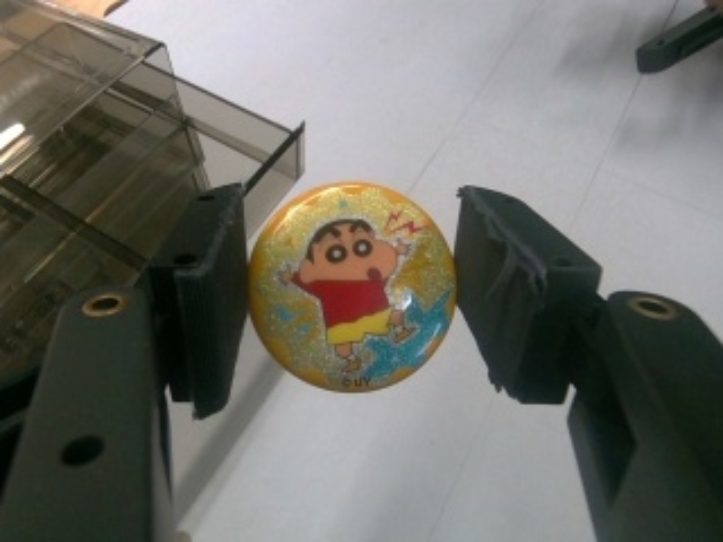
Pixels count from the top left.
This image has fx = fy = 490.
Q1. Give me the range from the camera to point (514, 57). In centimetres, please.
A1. 37.9 centimetres

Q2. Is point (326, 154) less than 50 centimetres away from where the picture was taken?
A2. yes

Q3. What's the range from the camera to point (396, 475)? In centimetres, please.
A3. 21.7 centimetres

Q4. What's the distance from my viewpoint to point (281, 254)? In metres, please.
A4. 0.093 metres

